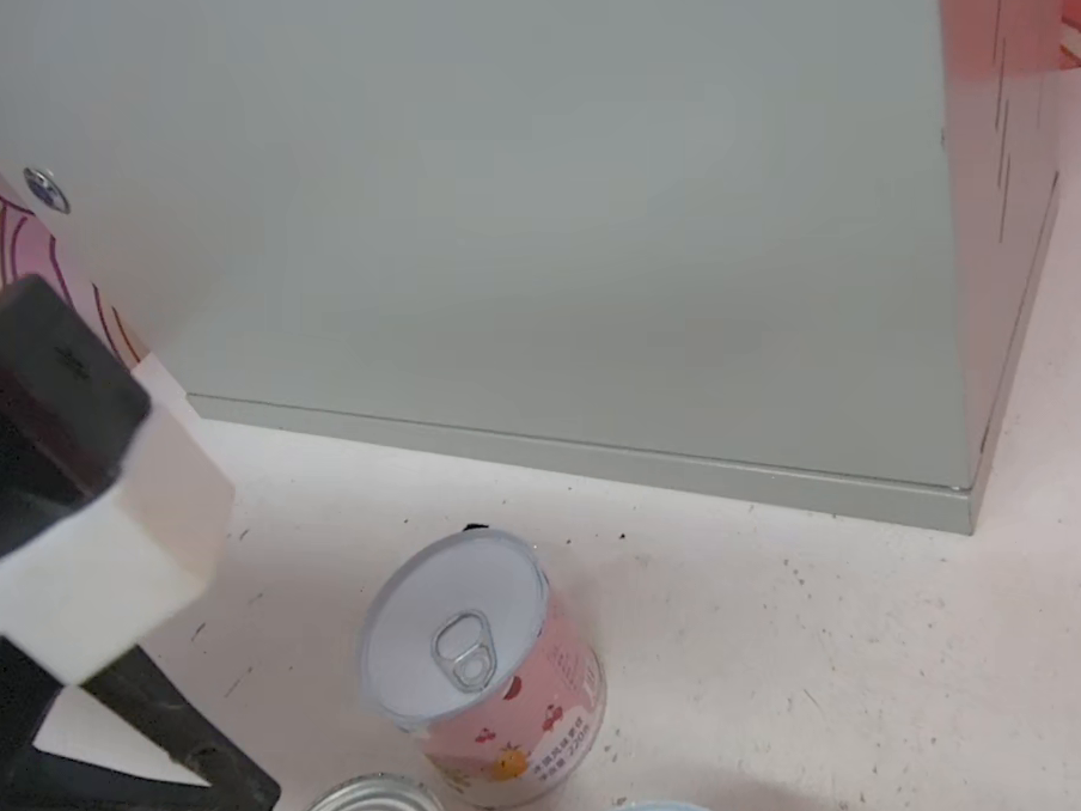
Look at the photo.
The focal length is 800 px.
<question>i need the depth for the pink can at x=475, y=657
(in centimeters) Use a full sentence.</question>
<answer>The distance between the lens and the pink can at x=475, y=657 is 27.1 centimeters.</answer>
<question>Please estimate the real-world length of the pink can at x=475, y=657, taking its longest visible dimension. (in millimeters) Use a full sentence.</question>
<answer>A ruler laid along the pink can at x=475, y=657 would read about 95 millimeters.</answer>
